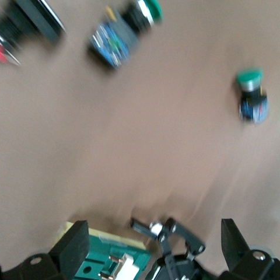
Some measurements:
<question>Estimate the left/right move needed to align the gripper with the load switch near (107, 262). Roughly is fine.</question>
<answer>Left by 6 cm</answer>
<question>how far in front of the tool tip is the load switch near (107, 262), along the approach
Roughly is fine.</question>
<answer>9 cm</answer>
